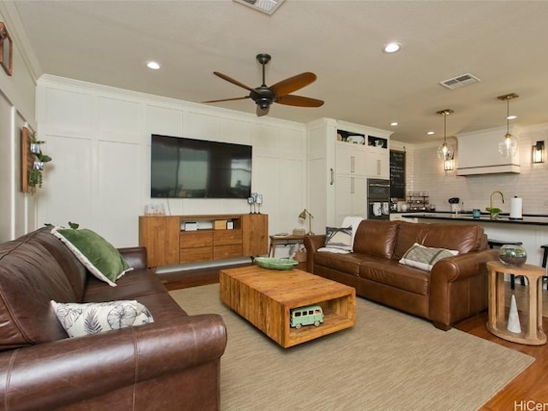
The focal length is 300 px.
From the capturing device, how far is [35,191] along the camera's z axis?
3449 mm

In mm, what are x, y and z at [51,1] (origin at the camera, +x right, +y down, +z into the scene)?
(-1735, -1597, 2407)

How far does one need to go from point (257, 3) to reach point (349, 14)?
0.75 metres

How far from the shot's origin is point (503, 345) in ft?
7.48

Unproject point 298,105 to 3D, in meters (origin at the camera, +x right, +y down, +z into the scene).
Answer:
(0.28, -1.12, 3.34)

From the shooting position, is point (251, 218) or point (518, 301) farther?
point (251, 218)

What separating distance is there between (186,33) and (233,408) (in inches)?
118

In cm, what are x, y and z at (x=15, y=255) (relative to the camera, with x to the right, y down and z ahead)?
(-111, 22, 133)

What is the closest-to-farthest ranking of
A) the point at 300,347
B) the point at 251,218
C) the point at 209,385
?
1. the point at 209,385
2. the point at 300,347
3. the point at 251,218

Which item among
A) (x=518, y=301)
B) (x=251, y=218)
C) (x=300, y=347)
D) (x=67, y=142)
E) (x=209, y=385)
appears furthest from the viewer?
(x=251, y=218)

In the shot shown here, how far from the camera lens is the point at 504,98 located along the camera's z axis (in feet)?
13.8

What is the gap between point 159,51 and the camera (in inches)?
123

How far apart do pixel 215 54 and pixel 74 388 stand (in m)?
3.06

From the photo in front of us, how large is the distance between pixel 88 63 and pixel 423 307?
170 inches

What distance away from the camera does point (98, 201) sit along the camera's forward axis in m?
4.17

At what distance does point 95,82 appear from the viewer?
3.98 meters

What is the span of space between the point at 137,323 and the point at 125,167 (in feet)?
11.7

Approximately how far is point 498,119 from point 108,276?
6.56 meters

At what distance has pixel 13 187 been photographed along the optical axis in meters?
2.66

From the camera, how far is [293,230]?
5.73 meters

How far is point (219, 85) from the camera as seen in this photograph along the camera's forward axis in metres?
3.96

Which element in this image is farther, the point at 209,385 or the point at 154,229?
the point at 154,229

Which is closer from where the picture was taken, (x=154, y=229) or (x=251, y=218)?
(x=154, y=229)
